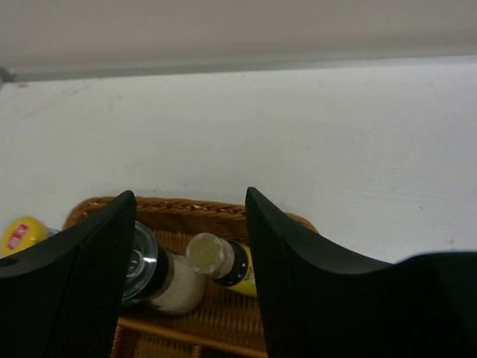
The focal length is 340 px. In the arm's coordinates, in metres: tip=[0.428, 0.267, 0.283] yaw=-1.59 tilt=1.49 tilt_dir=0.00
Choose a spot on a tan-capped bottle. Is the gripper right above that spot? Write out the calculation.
Tan-capped bottle: pixel (215, 256)
Where the gripper would land: (268, 308)
Offset right in the picture ≈ -0.014 m
Offset up in the picture ≈ 0.006 m
Picture right, in the arm's axes = (cos(yaw), sin(yaw)) = (cos(-1.59), sin(-1.59)) = (-0.019, -1.000)
Picture up, in the arm's axes = (-sin(yaw), cos(yaw)) = (1.000, -0.019)
Move = offset right * picture right + offset up * picture up = -0.014 * (-0.019, -1.000) + 0.006 * (1.000, -0.019) = (0.006, 0.014) m
Target = tip + move = (0.428, 0.267) + (0.006, 0.014) = (0.434, 0.281) m
Distance to move = sqrt(0.006^2 + 0.014^2) = 0.015 m
Lined up (within 0.02 m)? 0.015 < 0.02, so yes
